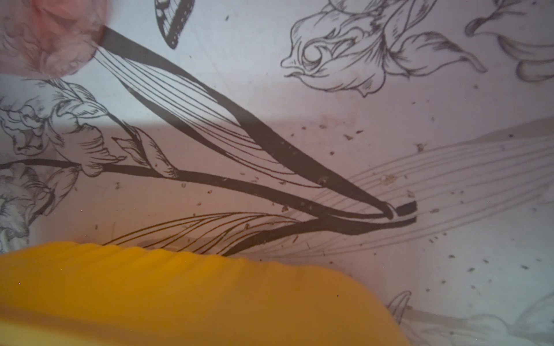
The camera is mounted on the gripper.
Operator: Is the gripper to the left of the shallow yellow plastic storage box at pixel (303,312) in the image?
Robot: Yes.
